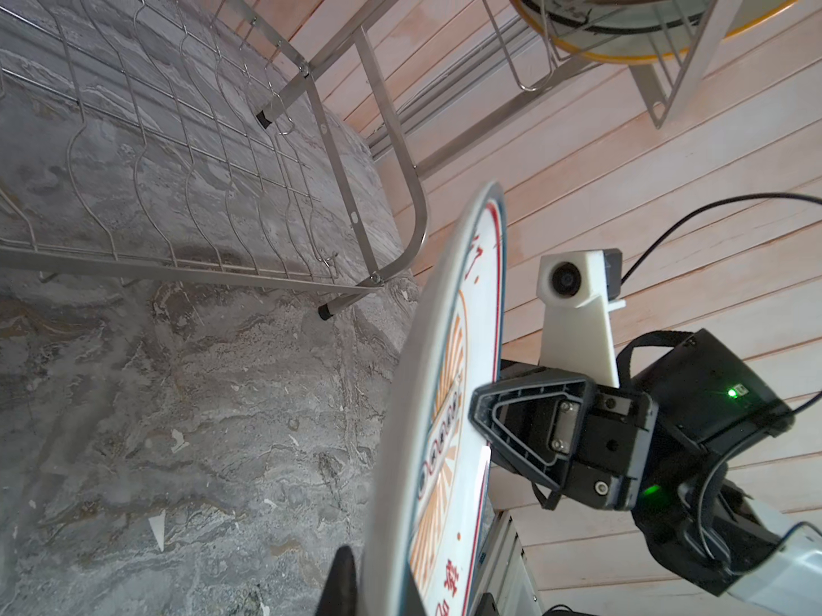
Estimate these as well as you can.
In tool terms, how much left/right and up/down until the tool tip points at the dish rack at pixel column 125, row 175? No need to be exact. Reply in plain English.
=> You'd go 0.18 metres to the left and 0.07 metres up.
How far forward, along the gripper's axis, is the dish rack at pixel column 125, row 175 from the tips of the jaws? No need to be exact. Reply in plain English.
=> The dish rack at pixel column 125, row 175 is 0.23 metres ahead.
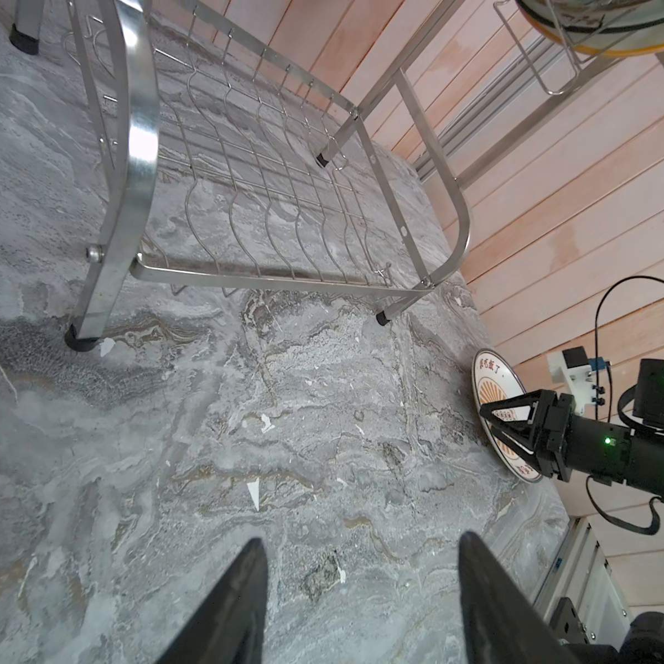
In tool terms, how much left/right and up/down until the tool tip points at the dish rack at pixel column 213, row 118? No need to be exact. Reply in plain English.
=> You'd go 0.16 metres to the left and 0.11 metres up.
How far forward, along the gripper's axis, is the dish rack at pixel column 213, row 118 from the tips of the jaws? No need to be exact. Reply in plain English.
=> The dish rack at pixel column 213, row 118 is 0.38 metres ahead.
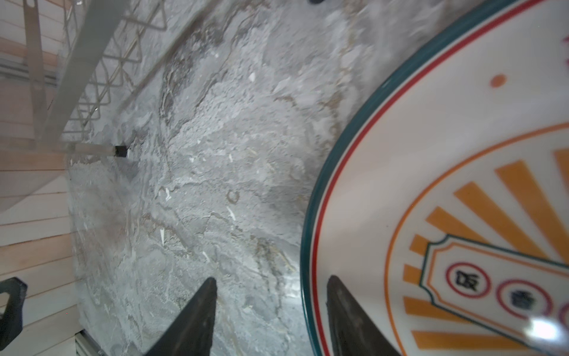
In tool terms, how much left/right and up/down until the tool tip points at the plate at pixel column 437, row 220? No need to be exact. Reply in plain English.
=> You'd go 0.07 metres to the right and 0.04 metres up.
